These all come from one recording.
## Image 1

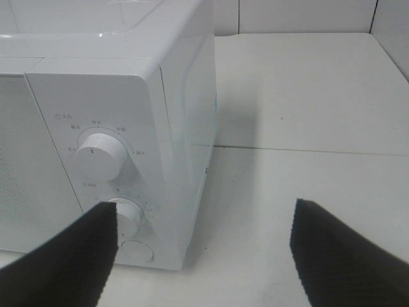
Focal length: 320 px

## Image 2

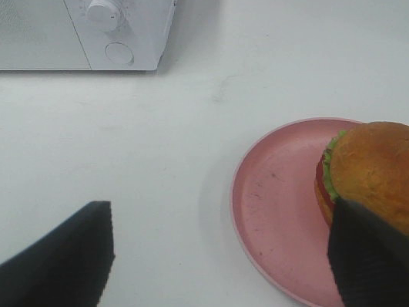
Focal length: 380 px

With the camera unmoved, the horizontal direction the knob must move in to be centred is right.
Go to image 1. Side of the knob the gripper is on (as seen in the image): right
